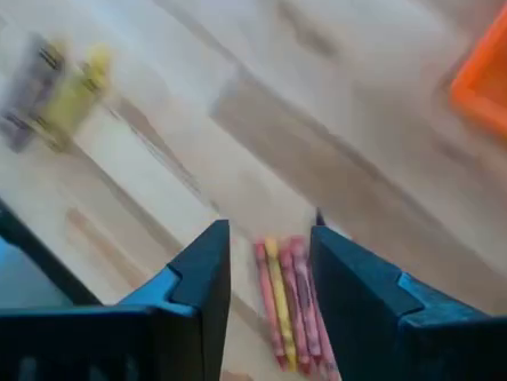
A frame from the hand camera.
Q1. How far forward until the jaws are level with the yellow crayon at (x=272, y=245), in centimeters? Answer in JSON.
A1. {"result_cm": 12.6}

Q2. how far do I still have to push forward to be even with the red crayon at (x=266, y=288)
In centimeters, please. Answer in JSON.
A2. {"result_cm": 11.7}

